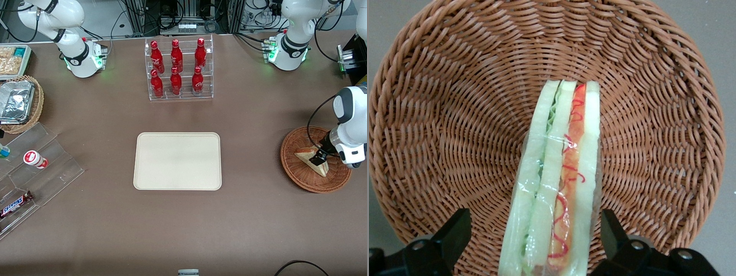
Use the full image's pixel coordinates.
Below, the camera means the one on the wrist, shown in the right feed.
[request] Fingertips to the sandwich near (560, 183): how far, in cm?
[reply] approx. 3.9 centimetres
